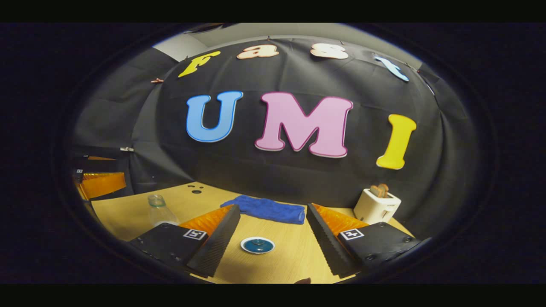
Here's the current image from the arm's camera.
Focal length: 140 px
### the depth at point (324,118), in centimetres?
50.3 centimeters

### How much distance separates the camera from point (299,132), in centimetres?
53.4 centimeters

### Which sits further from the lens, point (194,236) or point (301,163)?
point (301,163)

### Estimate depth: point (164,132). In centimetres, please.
73.7 centimeters

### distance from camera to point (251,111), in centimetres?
59.1 centimeters

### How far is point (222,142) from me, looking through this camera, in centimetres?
63.1 centimeters

